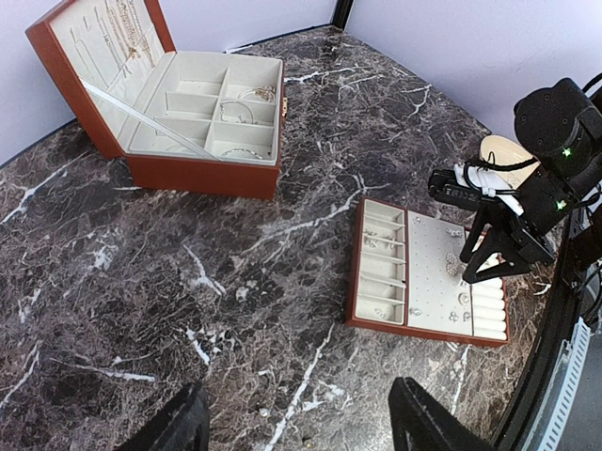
Between the surface at column 245, row 20 and the surface at column 419, row 432, which is nearer the lens? surface at column 419, row 432
Can you estimate how far the surface at column 359, row 365 is from the surface at column 451, row 238 (centimeters)? Number only. 19.8
Depth ordering question: the surface at column 467, row 412 in front of the surface at column 451, row 238 relative to the camera? Yes
What's the z-distance of the surface at column 438, row 57 from the camera (centimeters)? Number only. 64.4
Quick one: depth of the surface at column 359, row 365 (centimeters)? Number only. 30.2
